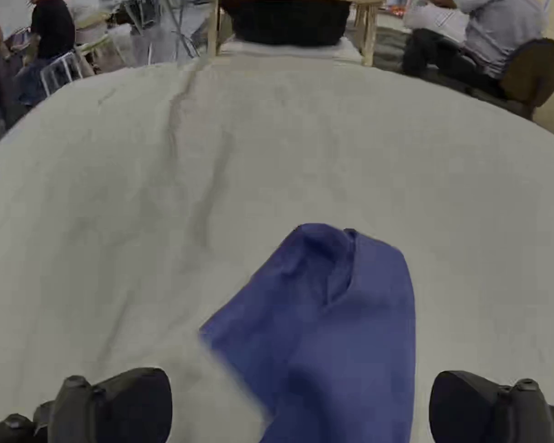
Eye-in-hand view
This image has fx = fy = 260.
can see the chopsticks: no
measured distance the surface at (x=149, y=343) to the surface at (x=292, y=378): 0.090 meters
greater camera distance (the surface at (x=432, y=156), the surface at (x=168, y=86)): the surface at (x=168, y=86)
